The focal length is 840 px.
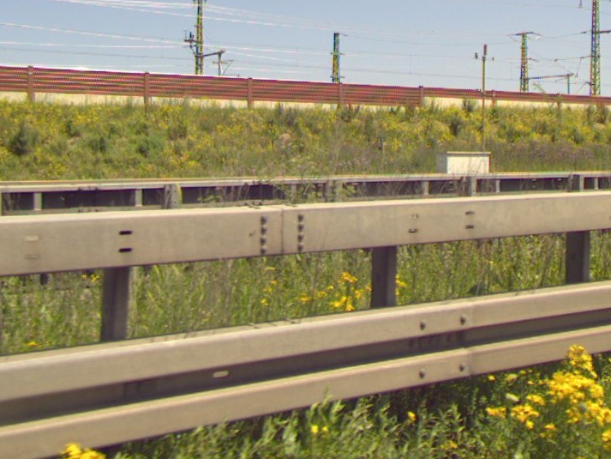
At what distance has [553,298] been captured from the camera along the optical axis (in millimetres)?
3947

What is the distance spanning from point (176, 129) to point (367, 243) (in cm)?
3096

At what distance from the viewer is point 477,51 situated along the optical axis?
32440 mm

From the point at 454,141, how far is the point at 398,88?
748 cm

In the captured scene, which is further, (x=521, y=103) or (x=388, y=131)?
(x=521, y=103)

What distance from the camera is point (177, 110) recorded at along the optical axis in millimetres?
34529

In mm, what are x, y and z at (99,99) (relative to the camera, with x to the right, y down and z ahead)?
(-8513, -5189, 34344)

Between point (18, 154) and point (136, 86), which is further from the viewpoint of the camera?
point (136, 86)

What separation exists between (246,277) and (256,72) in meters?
35.1

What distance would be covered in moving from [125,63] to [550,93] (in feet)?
74.9

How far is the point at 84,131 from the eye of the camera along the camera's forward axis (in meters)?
31.8

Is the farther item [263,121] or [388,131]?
[388,131]

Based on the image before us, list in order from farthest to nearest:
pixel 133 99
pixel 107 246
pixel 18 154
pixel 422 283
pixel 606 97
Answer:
1. pixel 606 97
2. pixel 133 99
3. pixel 18 154
4. pixel 422 283
5. pixel 107 246

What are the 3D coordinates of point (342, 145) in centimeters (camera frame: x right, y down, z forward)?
(147, -327, 3383)

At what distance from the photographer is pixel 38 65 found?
112 feet

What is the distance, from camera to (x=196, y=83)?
124ft

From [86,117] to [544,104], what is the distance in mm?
25455

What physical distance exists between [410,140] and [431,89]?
31.0ft

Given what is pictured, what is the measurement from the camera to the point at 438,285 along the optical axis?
4.87 meters

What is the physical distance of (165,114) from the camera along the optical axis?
34.5m

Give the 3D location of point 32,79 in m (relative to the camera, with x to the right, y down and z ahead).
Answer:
(-11.22, -5.93, 34.07)

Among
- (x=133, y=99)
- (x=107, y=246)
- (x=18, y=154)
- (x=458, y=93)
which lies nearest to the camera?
(x=107, y=246)

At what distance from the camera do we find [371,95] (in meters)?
42.5
